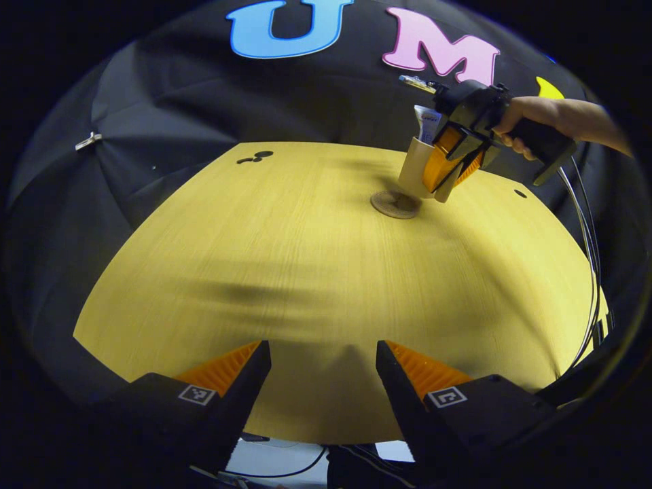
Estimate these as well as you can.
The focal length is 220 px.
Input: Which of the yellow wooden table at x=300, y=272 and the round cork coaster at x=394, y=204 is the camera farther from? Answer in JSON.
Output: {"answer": "round cork coaster"}
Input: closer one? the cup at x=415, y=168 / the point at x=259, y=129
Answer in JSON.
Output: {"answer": "cup at x=415, y=168"}
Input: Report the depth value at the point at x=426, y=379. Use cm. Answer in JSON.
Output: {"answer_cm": 8.4}
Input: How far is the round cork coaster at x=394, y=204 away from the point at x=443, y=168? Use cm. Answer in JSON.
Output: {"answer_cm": 13.0}
